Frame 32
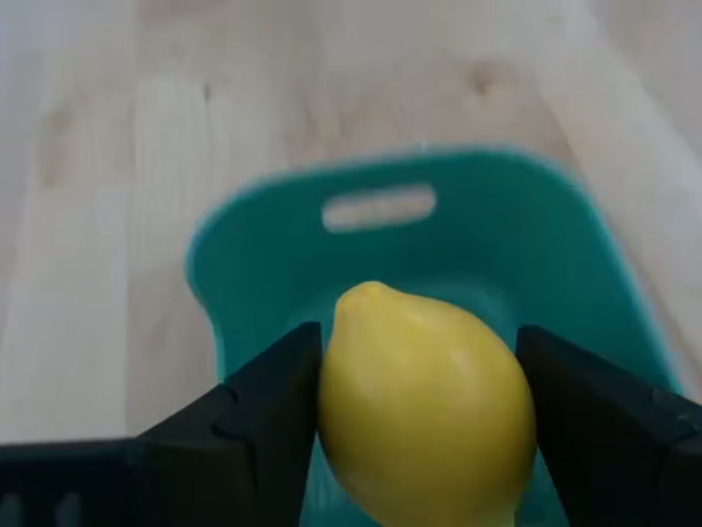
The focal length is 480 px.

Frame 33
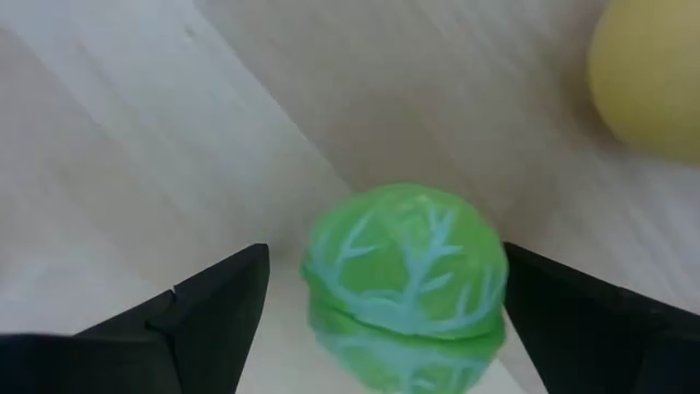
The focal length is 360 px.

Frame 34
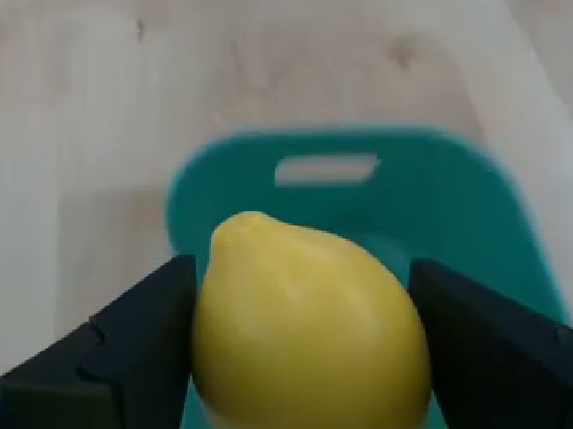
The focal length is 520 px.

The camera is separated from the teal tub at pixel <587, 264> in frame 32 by 12cm.
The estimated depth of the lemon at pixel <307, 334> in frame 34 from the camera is 9cm.
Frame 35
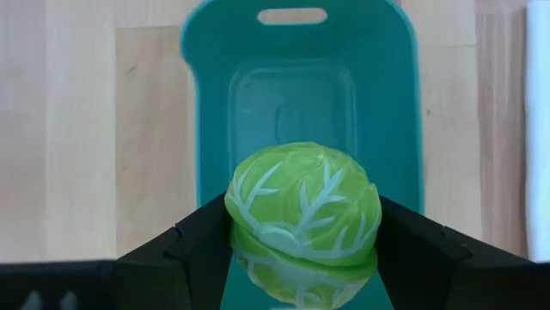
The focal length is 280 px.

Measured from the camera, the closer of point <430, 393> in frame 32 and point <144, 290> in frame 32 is point <430, 393> in frame 32.
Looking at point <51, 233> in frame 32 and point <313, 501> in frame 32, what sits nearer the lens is point <313, 501> in frame 32.
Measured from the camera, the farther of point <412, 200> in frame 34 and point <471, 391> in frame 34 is point <412, 200> in frame 34.
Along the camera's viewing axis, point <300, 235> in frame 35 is 8cm out.
